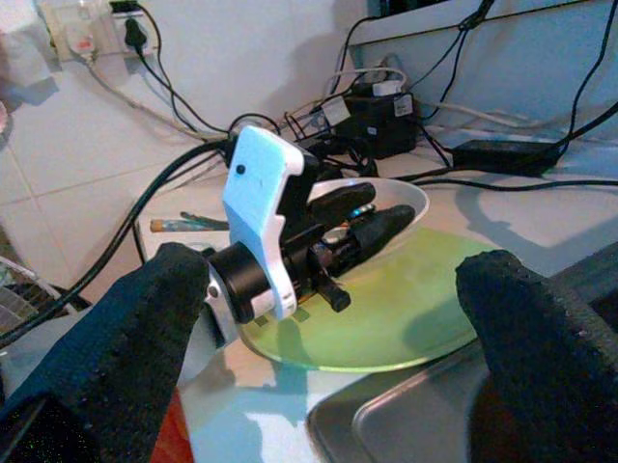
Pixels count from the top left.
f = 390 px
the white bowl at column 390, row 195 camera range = 14.9 in.
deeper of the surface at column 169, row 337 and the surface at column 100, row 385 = The surface at column 169, row 337.
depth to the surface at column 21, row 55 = 23.0 in.
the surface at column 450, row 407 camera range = 8.8 in.
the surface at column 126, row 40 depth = 24.9 in.
